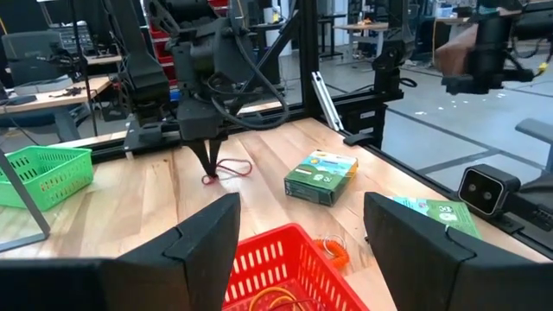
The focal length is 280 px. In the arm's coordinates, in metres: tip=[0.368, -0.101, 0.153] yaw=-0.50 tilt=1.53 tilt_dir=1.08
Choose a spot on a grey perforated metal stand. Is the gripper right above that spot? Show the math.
Grey perforated metal stand: at (37, 238)
Where the gripper would land: below the image
Error right in the image: about -0.344 m
Error up in the image: about 0.197 m
Image right, in the arm's axes = (cos(yaw), sin(yaw)) = (cos(-0.50), sin(-0.50)) = (0.878, -0.479)
Image up, in the arm's axes = (-sin(yaw), cos(yaw)) = (0.479, 0.878)
Move = error right * image right + error up * image up = -0.344 * (0.878, -0.479) + 0.197 * (0.479, 0.878) = (-0.208, 0.338) m
Target = tip + move = (0.368, -0.101) + (-0.208, 0.338) = (0.160, 0.237) m
Length of the move = sqrt((-0.208)^2 + 0.338^2) = 0.397 m
Lined up (within 0.02 m)? 0.397 >= 0.02, so no
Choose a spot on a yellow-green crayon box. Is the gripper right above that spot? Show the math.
Yellow-green crayon box: at (315, 181)
Where the gripper would land: below the image
Error right in the image: about 0.023 m
Error up in the image: about 0.241 m
Image right, in the arm's axes = (cos(yaw), sin(yaw)) = (cos(-0.50), sin(-0.50)) = (0.878, -0.479)
Image up, in the arm's axes = (-sin(yaw), cos(yaw)) = (0.479, 0.878)
Move = error right * image right + error up * image up = 0.023 * (0.878, -0.479) + 0.241 * (0.479, 0.878) = (0.136, 0.201) m
Target = tip + move = (0.368, -0.101) + (0.136, 0.201) = (0.504, 0.100) m
Length of the move = sqrt(0.136^2 + 0.201^2) = 0.243 m
Lined up (within 0.02 m)? 0.243 >= 0.02, so no
